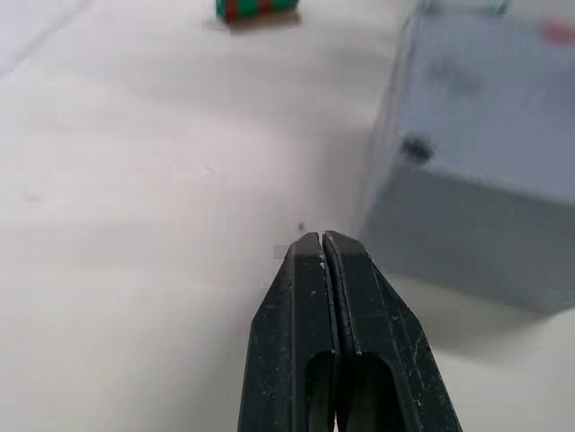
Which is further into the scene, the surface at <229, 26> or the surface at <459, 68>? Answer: The surface at <229, 26>
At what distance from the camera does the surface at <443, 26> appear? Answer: Roughly 4.8 inches
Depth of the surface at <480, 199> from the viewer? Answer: Roughly 3.3 inches
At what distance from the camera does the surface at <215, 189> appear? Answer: Roughly 6.1 inches
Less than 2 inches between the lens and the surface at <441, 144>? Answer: No
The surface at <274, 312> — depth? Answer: Roughly 2.5 inches
